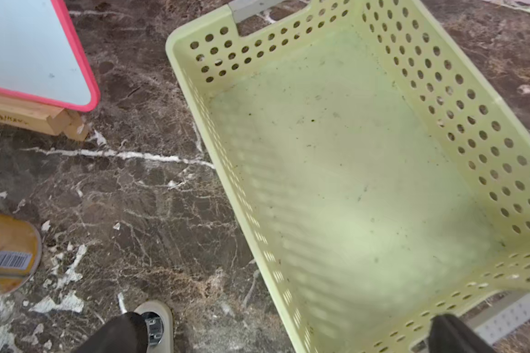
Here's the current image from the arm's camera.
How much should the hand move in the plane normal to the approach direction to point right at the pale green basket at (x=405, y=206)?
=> 11.8 cm to the right, then 7.9 cm down
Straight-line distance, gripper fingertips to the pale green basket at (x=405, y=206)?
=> 23.0 cm
